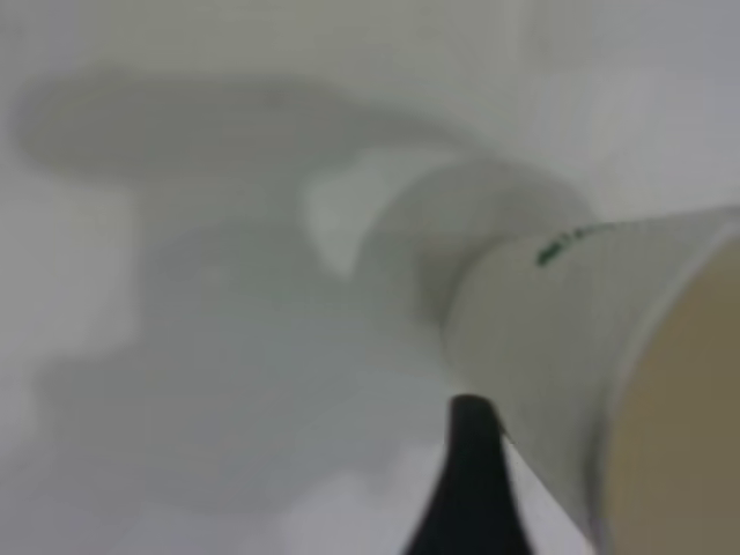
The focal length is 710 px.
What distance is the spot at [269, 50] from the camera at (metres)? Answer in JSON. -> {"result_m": 0.23}
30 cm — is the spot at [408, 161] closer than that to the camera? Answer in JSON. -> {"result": true}
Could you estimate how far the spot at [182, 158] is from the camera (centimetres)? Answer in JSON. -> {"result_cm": 22}
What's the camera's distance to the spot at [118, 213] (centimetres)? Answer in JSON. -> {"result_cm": 22}
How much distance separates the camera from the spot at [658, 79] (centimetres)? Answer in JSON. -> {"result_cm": 26}
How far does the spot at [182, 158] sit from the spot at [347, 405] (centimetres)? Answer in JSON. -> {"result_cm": 10}
